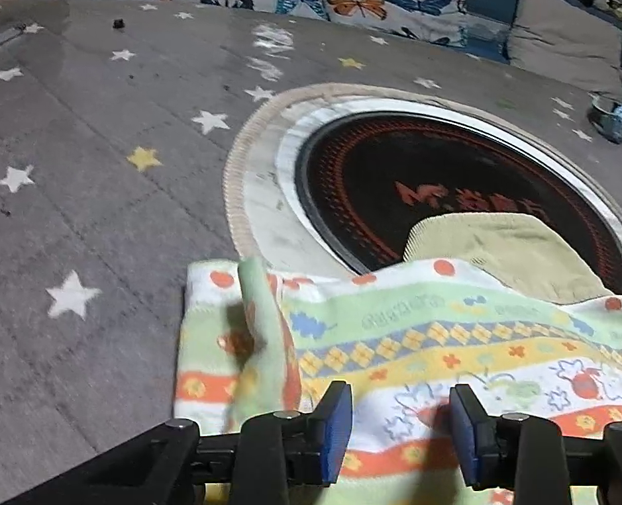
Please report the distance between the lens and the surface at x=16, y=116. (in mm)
283 millimetres
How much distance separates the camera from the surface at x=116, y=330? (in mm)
182 millimetres
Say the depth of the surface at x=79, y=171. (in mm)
250 millimetres
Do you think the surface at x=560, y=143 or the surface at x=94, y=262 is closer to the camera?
the surface at x=94, y=262
